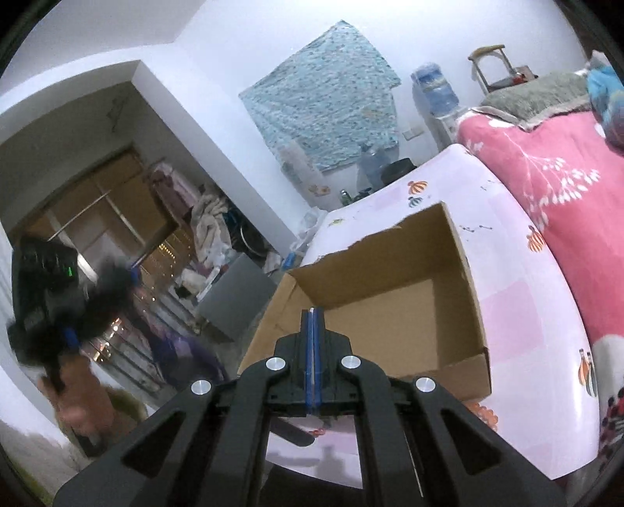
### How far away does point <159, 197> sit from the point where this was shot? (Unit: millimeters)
2312 millimeters.

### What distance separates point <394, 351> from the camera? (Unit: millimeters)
291 millimeters.

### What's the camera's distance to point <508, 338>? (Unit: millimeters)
182 millimeters.

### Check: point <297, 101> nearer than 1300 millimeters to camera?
No.

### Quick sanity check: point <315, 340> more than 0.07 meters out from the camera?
Yes.

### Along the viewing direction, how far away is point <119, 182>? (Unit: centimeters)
218.6 centimeters.

